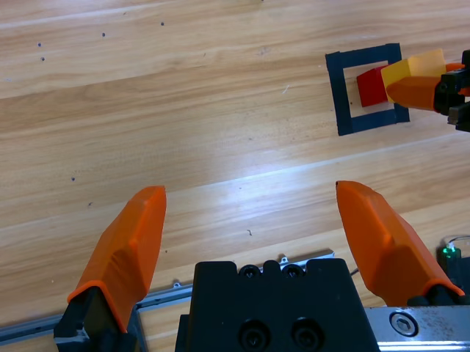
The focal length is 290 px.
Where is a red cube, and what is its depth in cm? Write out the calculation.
Pixel: (371, 86)
Endpoints: (371, 70), (377, 103)
Size in pixels = √((377 − 371)² + (103 − 70)²) = 34 px
True size ≈ 3.9 cm
Depth = focal length × true size / size in pixels = 290 × 3.9 / 34 = 33.3 cm
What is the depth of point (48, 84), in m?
0.319
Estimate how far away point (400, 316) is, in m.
0.071
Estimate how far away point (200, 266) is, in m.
0.081
